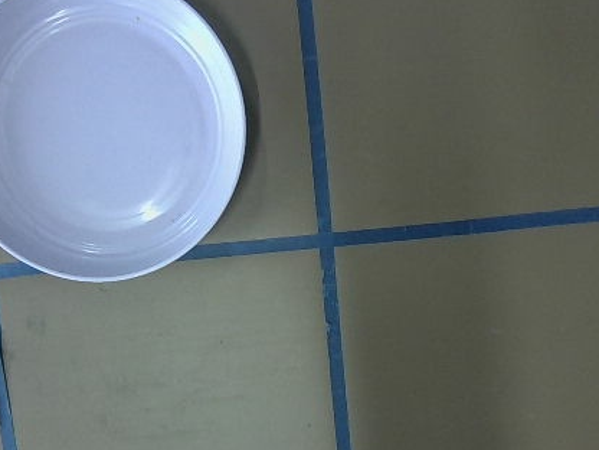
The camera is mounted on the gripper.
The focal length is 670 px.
Q: How far apart are the spot at pixel (268, 254) and the spot at pixel (545, 18) in real space, point to point? I need it in cm. Digits only.
A: 24.0
Q: Estimate the distance between the camera and the spot at pixel (553, 93). I need it in cm. Digits only.
A: 44.5
Q: Range to the spot at pixel (545, 18)? I need it in cm. Digits only.
A: 44.2
Q: Find the distance between the spot at pixel (268, 254) and the camera. I need it in cm. Digits only.
A: 46.0
